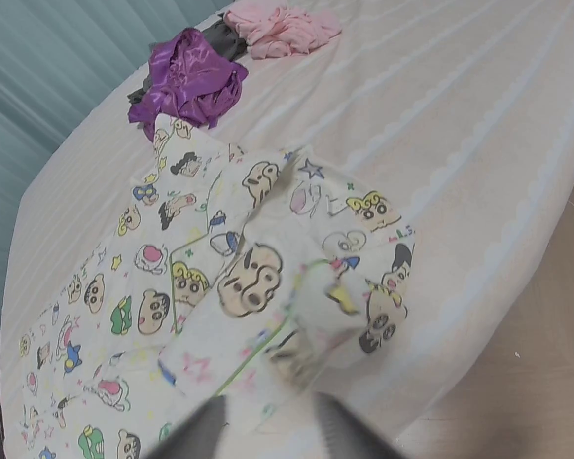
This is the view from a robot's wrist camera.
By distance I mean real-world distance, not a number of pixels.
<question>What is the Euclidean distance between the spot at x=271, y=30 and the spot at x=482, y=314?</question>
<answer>About 51.8 cm</answer>
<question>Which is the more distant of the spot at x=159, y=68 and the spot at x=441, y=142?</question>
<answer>The spot at x=159, y=68</answer>
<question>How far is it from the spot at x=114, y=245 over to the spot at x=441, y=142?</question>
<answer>About 43.0 cm</answer>
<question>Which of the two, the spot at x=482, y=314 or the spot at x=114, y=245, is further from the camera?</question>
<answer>The spot at x=114, y=245</answer>
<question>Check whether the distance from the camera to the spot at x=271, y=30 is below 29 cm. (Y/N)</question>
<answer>N</answer>
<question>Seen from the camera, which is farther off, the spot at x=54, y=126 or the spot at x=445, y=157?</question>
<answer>The spot at x=54, y=126</answer>
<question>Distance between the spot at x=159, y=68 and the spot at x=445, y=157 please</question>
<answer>About 55.7 cm</answer>
